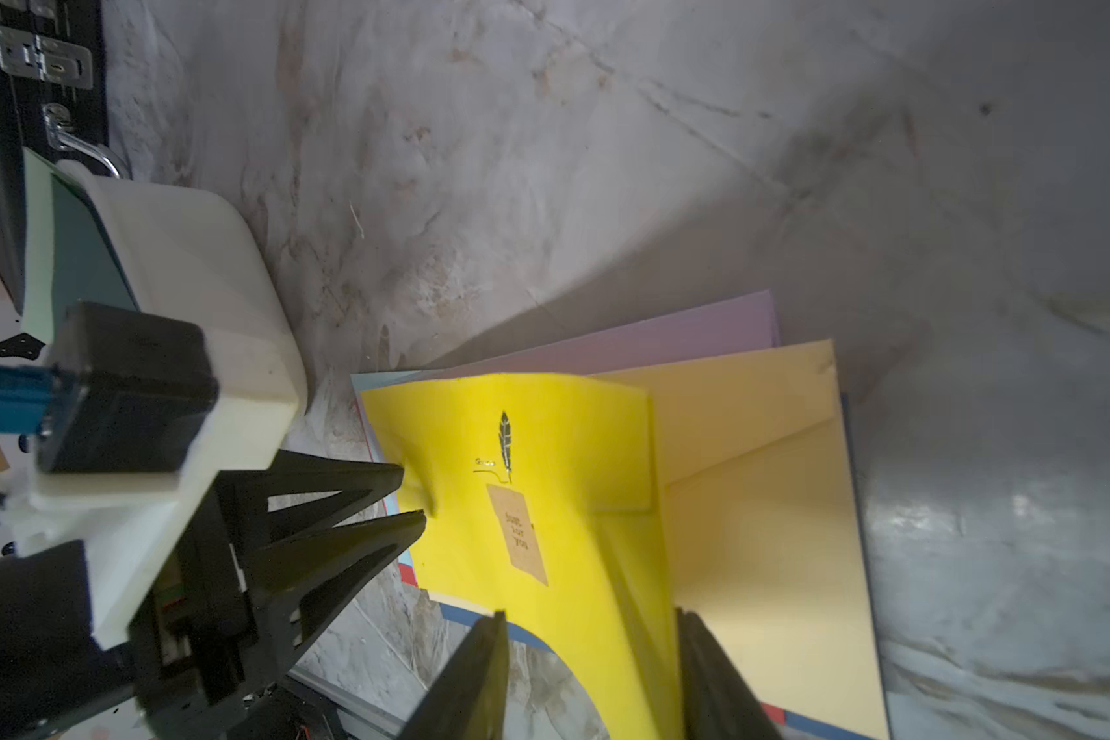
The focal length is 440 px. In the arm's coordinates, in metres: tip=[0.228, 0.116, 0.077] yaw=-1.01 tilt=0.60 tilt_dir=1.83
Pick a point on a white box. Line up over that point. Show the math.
White box: at (197, 270)
Going straight down, the gripper lands at: (688, 511)
Gap right in the image ≈ -0.252 m
Gap up in the image ≈ 0.063 m
Image right, in the arm's axes = (cos(yaw), sin(yaw)) = (cos(-1.01), sin(-1.01)) = (0.532, -0.847)
Image up, in the arm's axes = (-sin(yaw), cos(yaw)) = (0.847, 0.532)
Move = gap right · image right + gap up · image up = -0.252 · (0.532, -0.847) + 0.063 · (0.847, 0.532) = (-0.081, 0.247) m
Target = tip + move = (0.228, 0.116) + (-0.081, 0.247) = (0.147, 0.363) m
Length of the move = √((-0.081)² + 0.247²) = 0.260 m
Lined up to begin with (within 0.02 m)? 0.260 ≥ 0.02, so no
